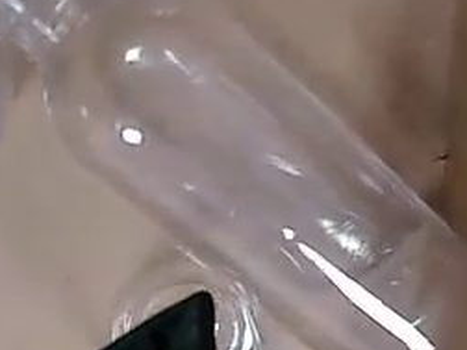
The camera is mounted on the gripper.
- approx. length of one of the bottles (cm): 11.9
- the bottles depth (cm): 20.5
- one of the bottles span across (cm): 4.9
